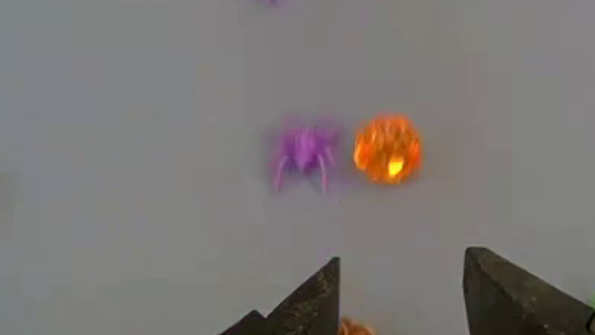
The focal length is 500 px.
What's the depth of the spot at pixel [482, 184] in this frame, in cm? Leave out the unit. 16.5
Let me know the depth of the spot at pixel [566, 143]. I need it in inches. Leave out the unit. 6.7
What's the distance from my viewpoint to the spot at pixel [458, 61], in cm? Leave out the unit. 19.4
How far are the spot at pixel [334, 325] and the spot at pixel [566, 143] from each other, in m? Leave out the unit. 0.131
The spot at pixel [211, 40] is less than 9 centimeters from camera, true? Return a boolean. False
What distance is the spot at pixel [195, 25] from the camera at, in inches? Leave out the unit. 8.6
